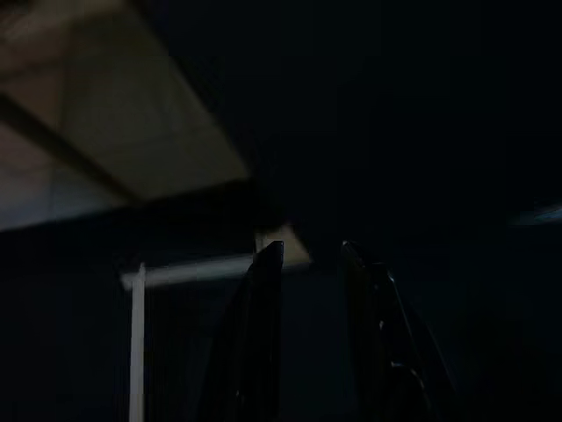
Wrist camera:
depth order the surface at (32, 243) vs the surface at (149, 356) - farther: the surface at (32, 243)
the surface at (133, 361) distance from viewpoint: 63.3 centimeters
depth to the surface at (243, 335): 7.3 centimeters
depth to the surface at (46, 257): 83.2 centimeters
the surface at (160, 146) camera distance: 84.1 centimeters
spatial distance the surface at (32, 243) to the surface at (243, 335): 98.0 centimeters
